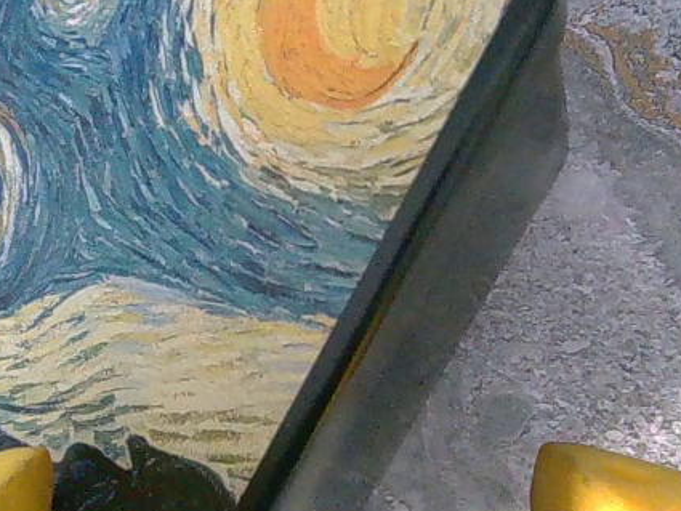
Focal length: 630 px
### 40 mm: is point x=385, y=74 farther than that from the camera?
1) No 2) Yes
2

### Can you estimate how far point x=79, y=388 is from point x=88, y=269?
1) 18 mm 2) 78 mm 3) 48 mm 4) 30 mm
1

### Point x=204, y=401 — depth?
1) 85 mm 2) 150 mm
1

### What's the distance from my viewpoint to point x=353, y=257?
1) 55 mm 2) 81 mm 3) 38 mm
2

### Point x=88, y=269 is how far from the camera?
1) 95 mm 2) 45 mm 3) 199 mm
1

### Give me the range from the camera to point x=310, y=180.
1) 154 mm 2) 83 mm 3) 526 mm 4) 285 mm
2

